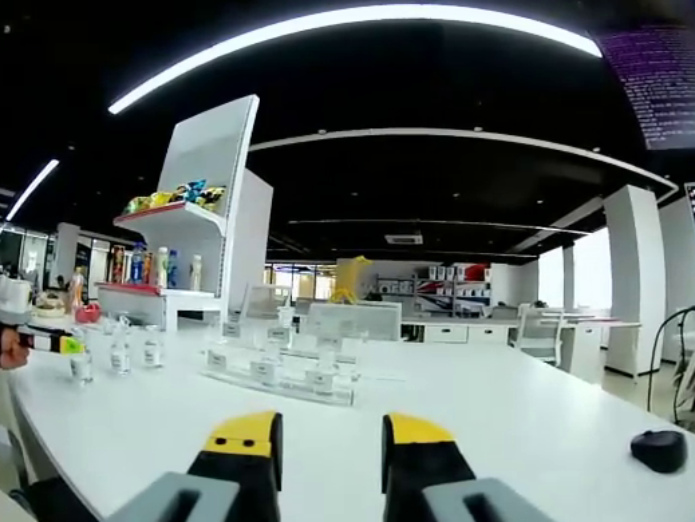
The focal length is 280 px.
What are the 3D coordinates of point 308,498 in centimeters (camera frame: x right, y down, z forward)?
(-3.2, 20.7, 18.0)

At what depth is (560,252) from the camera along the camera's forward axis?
203.57 inches

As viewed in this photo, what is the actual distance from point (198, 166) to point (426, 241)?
494.9 cm

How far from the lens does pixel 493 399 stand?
442 millimetres

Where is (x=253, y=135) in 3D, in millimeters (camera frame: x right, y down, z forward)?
(-1173, -1622, 3222)

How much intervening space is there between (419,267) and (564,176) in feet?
11.166

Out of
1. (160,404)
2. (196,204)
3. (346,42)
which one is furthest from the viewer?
(346,42)

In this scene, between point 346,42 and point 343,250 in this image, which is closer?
point 346,42

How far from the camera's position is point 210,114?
150.6 centimetres

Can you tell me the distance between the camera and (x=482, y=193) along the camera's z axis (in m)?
4.150

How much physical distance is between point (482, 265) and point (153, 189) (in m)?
6.345

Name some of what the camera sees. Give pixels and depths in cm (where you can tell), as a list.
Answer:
- rack [277, 366]: 48.2 cm
- black mouse [660, 450]

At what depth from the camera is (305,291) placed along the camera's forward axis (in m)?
5.563

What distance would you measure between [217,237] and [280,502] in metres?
1.305

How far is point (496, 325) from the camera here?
227.9 cm

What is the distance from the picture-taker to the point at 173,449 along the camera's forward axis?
0.698 ft

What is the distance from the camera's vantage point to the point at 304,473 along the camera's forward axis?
8.74 inches

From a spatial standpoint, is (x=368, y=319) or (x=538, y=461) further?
(x=368, y=319)
